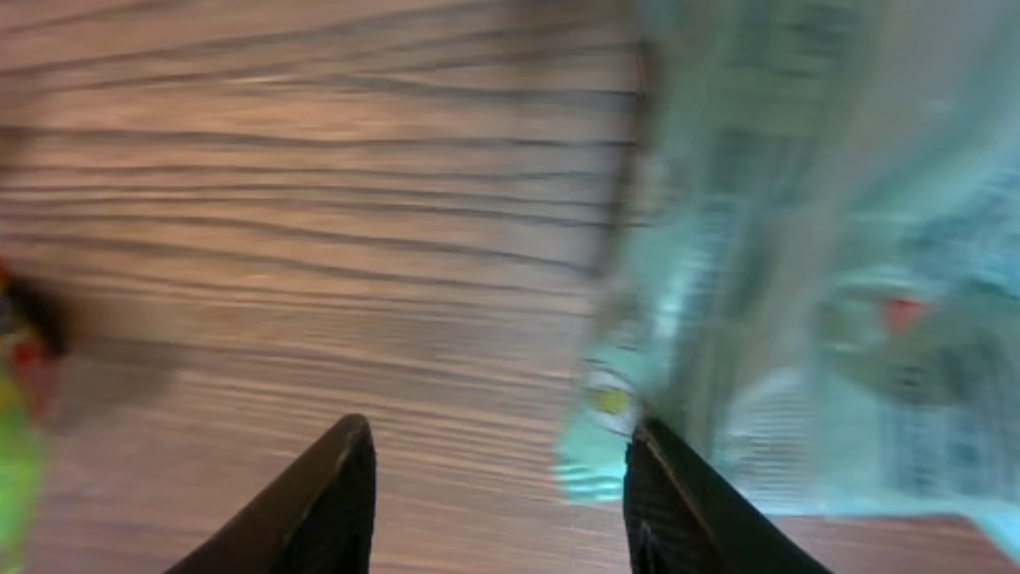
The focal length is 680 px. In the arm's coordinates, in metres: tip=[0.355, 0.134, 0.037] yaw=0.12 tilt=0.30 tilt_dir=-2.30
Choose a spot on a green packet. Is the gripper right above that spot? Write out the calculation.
Green packet: pixel (881, 238)
Spot straight below the gripper: (550, 254)
Gap right in the picture ≈ 0.053 m
Gap up in the picture ≈ 0.018 m
Picture right, in the arm's axes = (cos(yaw), sin(yaw)) = (cos(0.12), sin(0.12)) = (0.993, 0.120)
Picture up, in the arm's axes = (-sin(yaw), cos(yaw)) = (-0.120, 0.993)
Move = gap right × picture right + gap up × picture up = 0.053 × (0.993, 0.120) + 0.018 × (-0.120, 0.993) = (0.050, 0.024) m
Target = tip + move = (0.355, 0.134) + (0.050, 0.024) = (0.405, 0.158) m
Distance to move = √(0.050² + 0.024²) = 0.055 m
Lined up (within 0.02 m)? 0.055 ≥ 0.02, so no
